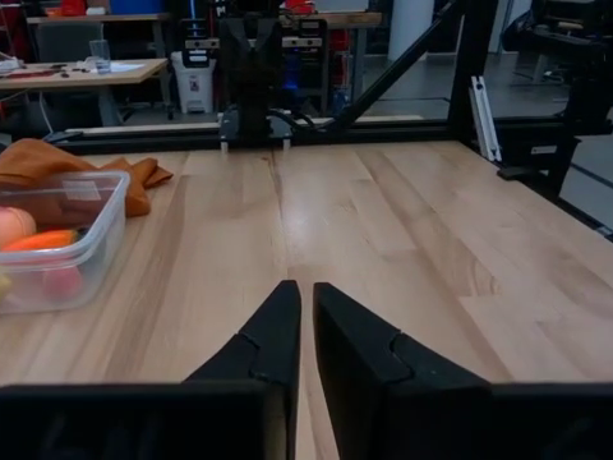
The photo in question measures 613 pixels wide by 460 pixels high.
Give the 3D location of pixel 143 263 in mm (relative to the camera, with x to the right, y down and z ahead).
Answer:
(-160, 33, 393)

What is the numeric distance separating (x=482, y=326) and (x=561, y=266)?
5.34 inches

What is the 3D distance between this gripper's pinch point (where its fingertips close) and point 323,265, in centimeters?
29.0

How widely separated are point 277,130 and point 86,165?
350 mm

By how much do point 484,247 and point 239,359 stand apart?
41.6 cm

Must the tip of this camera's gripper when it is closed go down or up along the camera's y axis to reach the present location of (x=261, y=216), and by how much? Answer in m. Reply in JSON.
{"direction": "up", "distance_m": 0.036}

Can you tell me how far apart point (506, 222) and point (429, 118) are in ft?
1.222

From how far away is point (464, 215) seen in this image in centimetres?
49.5

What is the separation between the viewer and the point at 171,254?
40.8cm

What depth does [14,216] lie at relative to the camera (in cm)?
37.5

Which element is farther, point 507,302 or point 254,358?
point 507,302

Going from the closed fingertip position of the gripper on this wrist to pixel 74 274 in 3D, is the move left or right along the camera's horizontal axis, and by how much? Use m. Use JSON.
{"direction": "left", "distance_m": 0.181}

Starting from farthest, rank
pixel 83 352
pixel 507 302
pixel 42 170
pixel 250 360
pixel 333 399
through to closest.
pixel 42 170, pixel 507 302, pixel 83 352, pixel 333 399, pixel 250 360

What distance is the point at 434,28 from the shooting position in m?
0.668

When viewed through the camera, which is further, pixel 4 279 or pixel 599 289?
pixel 599 289

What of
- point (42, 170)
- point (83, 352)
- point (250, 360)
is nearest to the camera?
point (250, 360)

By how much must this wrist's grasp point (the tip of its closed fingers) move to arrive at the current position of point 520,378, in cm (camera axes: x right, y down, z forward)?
(14.1, 7.9, 17.5)

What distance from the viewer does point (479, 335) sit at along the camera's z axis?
32.1 centimetres

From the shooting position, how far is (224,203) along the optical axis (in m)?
0.515

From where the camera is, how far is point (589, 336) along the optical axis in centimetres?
32.4

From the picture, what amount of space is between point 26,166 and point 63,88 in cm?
183.9

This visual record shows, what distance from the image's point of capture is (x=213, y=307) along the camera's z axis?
0.337m

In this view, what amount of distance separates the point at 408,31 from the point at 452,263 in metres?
4.893

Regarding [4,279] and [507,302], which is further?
[507,302]

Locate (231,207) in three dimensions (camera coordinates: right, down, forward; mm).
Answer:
(-93, -28, 504)

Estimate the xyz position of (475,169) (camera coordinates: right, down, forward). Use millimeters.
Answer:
(247, -89, 632)

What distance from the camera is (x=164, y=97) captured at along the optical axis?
429.2 centimetres
